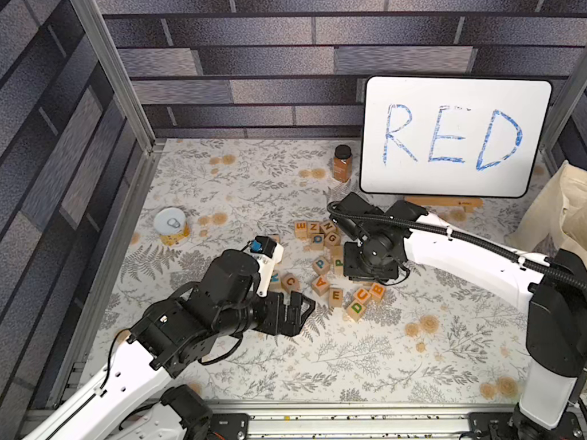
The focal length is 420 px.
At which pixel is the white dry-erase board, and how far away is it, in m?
(421, 136), 0.980 m
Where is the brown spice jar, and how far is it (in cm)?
(342, 161), 108.1 cm
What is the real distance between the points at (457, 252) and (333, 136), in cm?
78.1
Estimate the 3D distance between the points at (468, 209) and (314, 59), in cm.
55.4
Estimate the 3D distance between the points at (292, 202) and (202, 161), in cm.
30.3
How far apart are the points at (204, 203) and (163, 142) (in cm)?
27.2
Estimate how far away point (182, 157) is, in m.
1.20
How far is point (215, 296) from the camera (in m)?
0.55
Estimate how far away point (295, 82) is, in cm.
112.5
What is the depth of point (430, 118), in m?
0.96
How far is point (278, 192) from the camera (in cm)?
111.9
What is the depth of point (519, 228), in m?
0.99
